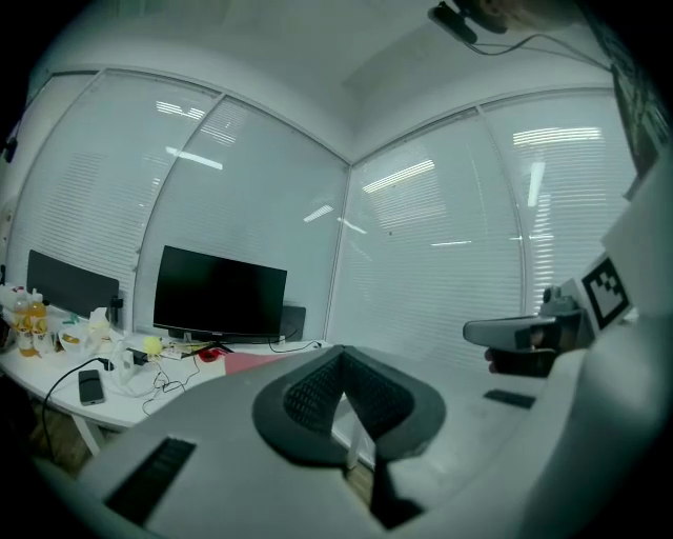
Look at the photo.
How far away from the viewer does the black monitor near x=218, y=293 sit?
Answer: 0.639 meters
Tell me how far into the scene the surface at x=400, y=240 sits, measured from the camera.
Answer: 0.905 meters
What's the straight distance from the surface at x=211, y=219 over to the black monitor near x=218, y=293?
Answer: 0.437 meters
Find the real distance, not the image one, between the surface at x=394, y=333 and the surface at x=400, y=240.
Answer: 0.536 meters
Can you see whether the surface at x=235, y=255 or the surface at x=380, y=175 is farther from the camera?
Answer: the surface at x=380, y=175
